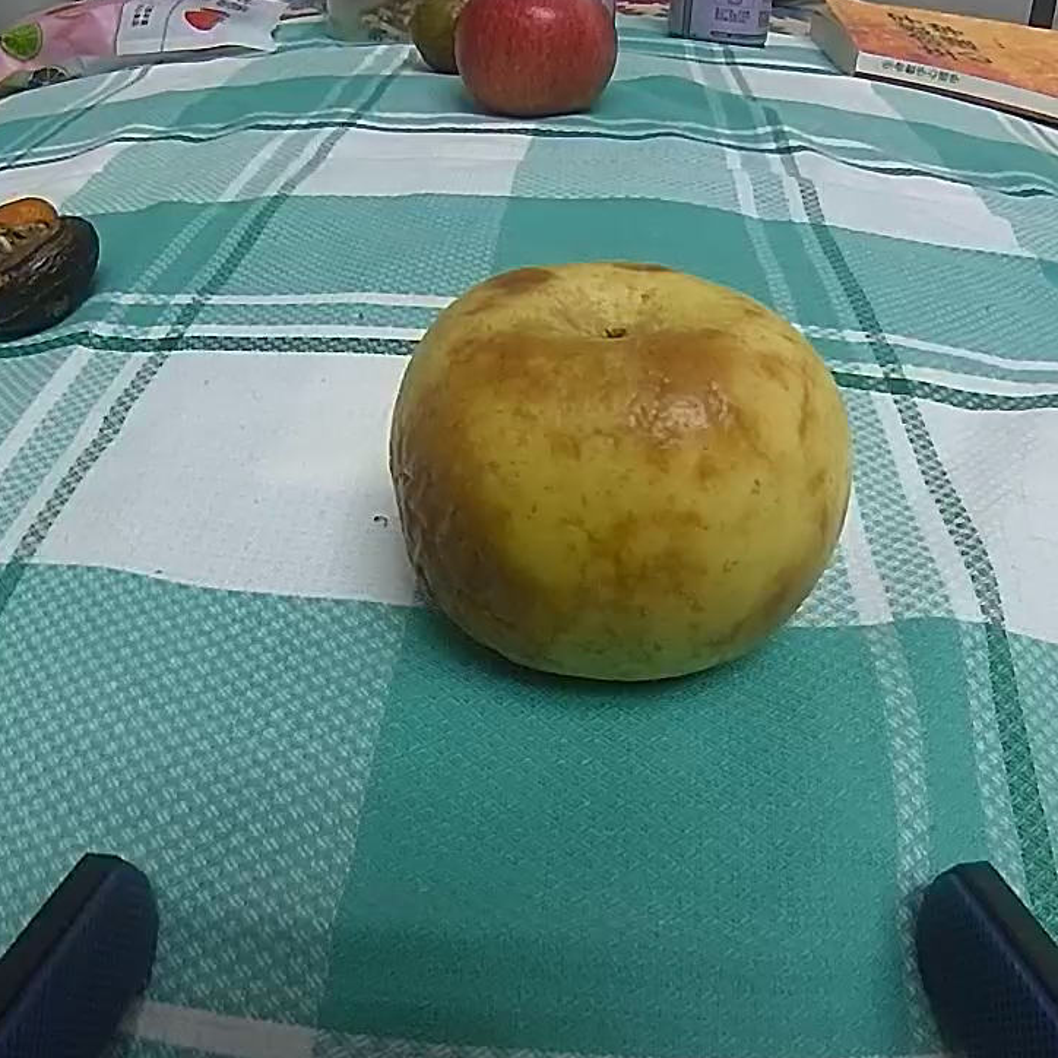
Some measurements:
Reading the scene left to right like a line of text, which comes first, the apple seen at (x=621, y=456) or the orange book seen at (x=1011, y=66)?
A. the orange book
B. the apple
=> B.
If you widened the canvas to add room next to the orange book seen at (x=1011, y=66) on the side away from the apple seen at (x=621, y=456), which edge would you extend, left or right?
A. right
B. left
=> A.
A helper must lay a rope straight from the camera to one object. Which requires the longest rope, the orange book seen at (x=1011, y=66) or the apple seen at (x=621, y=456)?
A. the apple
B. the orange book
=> B.
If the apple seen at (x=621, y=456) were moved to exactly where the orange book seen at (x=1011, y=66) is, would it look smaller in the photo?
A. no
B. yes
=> B.
